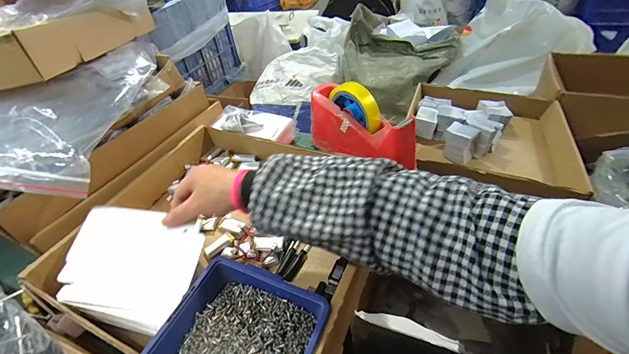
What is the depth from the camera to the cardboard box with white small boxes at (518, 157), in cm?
76.4
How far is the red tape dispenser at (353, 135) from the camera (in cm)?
49.8
